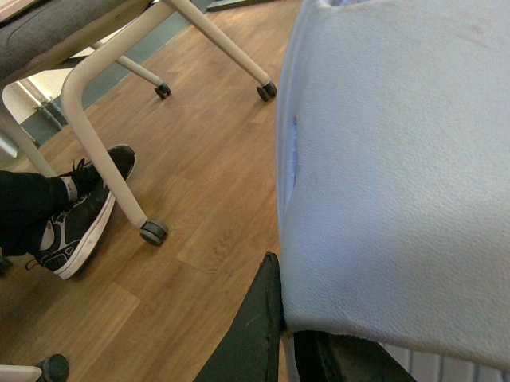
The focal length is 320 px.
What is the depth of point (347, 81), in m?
0.073
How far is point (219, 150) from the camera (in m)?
0.915
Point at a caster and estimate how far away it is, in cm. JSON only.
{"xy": [154, 231], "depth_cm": 73.3}
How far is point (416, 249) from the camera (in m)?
0.057
